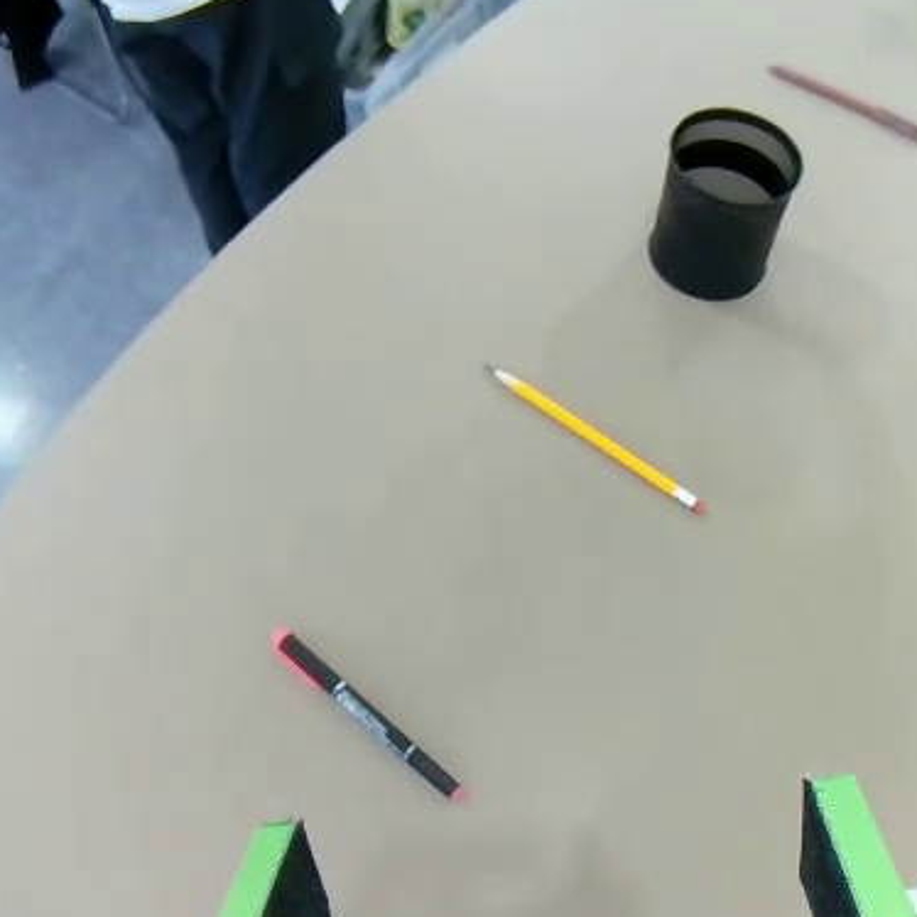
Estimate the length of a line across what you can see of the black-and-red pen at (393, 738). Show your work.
True size ≈ 13.5 cm
Opposite edges: (275, 636), (459, 795)
Apparent size = √((459 − 275)² + (795 − 636)²) = 243 px
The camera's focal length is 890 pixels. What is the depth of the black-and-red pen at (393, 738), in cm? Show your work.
Depth = focal length × true size / apparent size = 890 × 13.5 / 243 = 49.4 cm
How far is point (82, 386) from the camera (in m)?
1.607
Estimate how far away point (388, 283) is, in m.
0.567
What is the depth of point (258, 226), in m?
0.583
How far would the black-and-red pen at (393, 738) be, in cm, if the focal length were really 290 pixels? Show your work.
Depth = focal length × true size / apparent size = 290 × 13.5 / 243 = 16.1 cm
